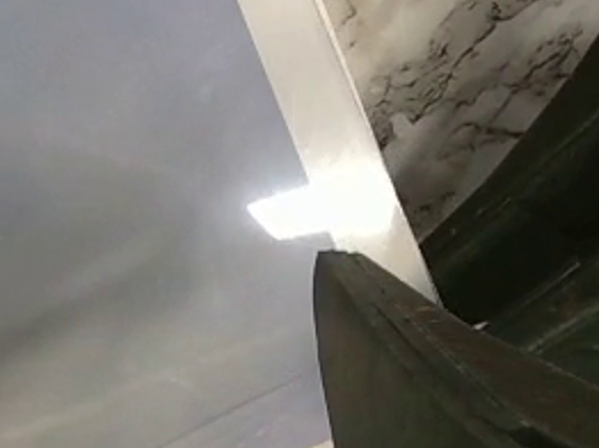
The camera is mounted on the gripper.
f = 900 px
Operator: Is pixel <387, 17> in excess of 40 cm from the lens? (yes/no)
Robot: No
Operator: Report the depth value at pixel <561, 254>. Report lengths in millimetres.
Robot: 210
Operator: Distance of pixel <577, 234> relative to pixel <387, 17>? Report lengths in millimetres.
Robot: 67
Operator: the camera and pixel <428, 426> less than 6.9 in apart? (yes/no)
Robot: Yes
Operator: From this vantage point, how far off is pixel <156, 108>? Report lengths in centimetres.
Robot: 17.5
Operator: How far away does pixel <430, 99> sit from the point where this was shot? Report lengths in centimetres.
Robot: 23.9
